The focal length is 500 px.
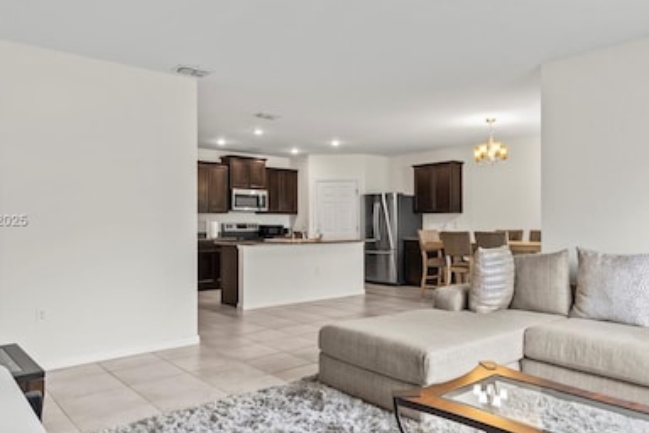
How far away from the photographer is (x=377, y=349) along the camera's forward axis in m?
3.02

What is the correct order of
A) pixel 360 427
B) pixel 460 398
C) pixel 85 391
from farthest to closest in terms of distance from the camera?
1. pixel 85 391
2. pixel 360 427
3. pixel 460 398

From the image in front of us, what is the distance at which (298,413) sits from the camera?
9.56 feet

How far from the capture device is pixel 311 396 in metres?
3.18

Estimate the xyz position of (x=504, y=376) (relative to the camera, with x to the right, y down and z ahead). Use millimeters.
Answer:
(836, 740, 2284)

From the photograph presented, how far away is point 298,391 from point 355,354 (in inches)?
18.5

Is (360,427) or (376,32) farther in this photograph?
(376,32)

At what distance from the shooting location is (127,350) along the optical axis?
4.31 m

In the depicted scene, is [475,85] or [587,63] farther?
[475,85]

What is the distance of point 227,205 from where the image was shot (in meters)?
8.88

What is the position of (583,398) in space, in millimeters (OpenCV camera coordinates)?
(1070, 748, 2013)

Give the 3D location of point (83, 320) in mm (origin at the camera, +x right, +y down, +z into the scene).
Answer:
(-1903, 827, 4107)

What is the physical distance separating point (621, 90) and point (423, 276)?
15.9 feet

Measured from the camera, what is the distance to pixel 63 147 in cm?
400

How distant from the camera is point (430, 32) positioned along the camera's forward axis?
3524 millimetres

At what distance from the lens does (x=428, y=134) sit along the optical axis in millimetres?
7512

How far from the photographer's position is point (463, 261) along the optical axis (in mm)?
7790

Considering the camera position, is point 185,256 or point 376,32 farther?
point 185,256

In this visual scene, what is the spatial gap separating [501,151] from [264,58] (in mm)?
3824

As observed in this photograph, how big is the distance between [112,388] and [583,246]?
12.0 ft

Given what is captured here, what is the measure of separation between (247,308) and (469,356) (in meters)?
4.03

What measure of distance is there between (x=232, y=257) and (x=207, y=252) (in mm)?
1716

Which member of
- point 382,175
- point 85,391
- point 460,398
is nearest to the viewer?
point 460,398
